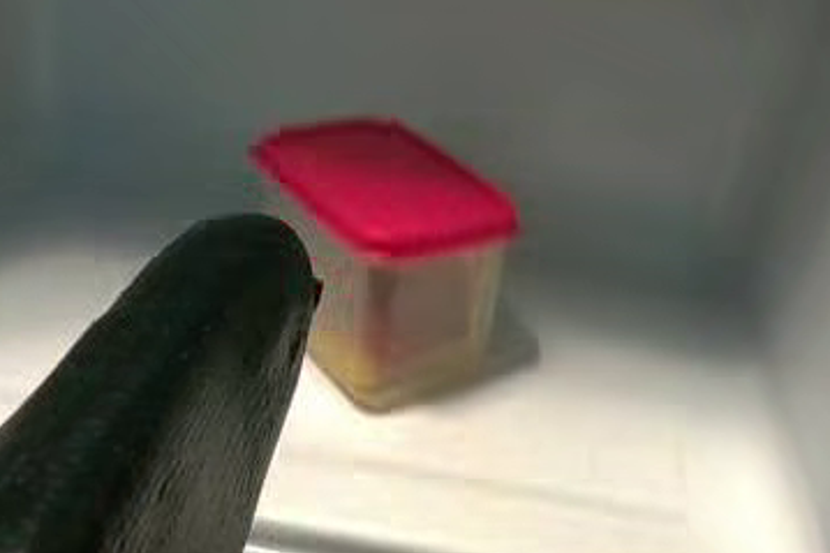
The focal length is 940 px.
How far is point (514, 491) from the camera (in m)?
0.29
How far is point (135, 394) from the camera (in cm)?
6.5
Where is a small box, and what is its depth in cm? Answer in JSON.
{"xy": [387, 257], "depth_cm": 27.4}
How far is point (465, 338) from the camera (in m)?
0.31
